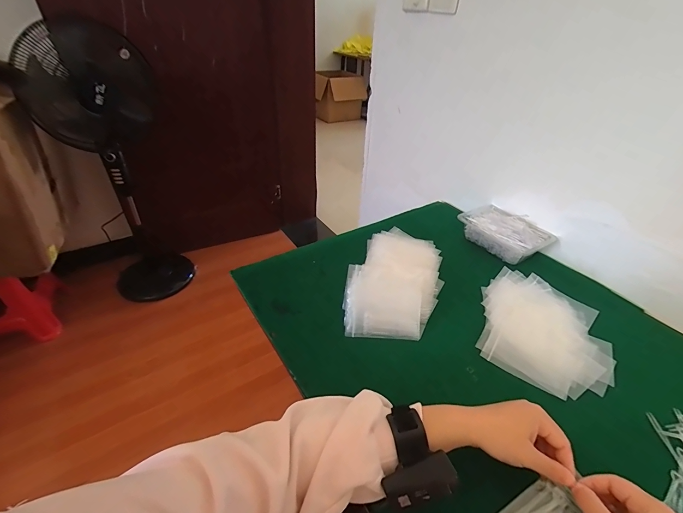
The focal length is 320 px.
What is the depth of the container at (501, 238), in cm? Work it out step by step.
Endpoints: (457, 216), (556, 239)
Actual size ≈ 23.6 cm
Apparent size = √((556 - 457)² + (239 - 216)²) = 102 px
Depth = focal length × actual size / apparent size = 320 × 23.6 / 102 = 74.0 cm
